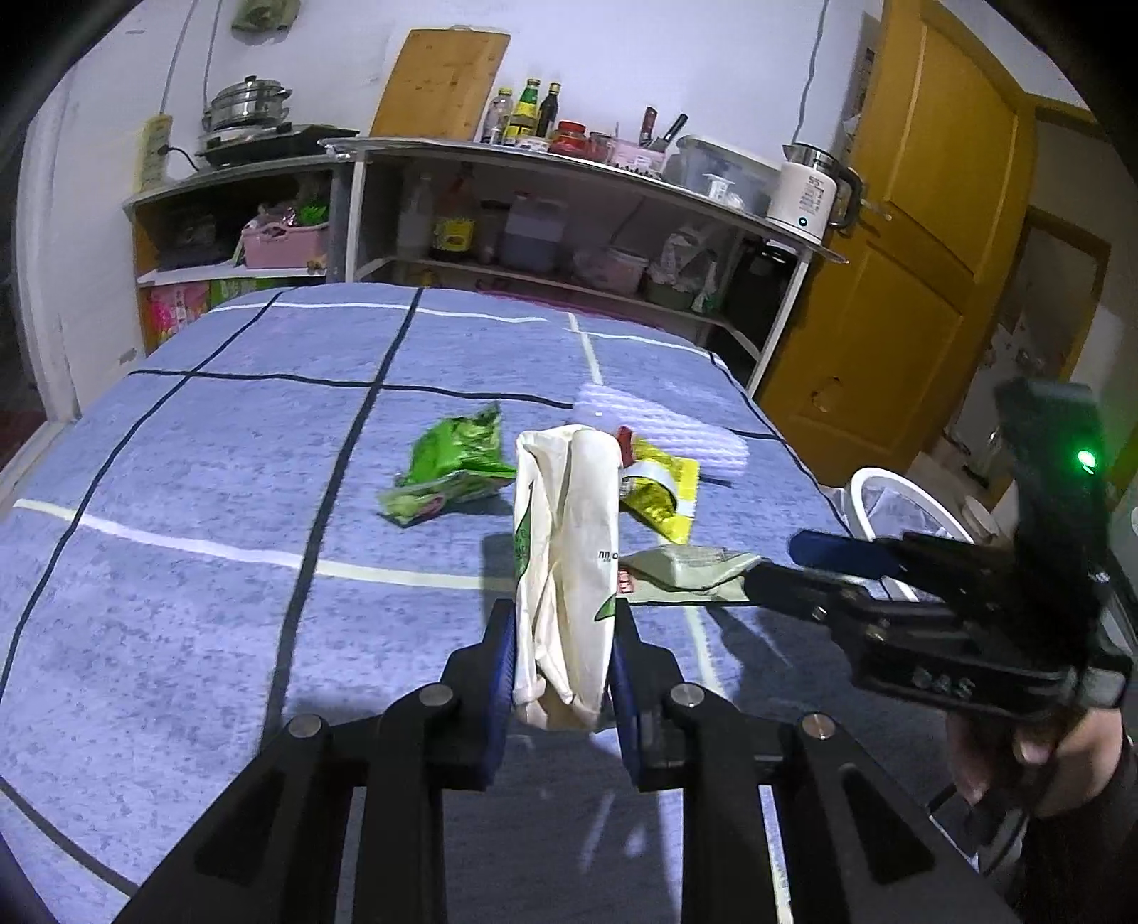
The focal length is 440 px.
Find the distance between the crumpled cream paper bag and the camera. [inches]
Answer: Around 4.3 inches.
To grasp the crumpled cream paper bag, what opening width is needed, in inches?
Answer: Looks like 1.0 inches.
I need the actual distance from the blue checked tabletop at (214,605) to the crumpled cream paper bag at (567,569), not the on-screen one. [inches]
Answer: It comes to 5.7 inches.
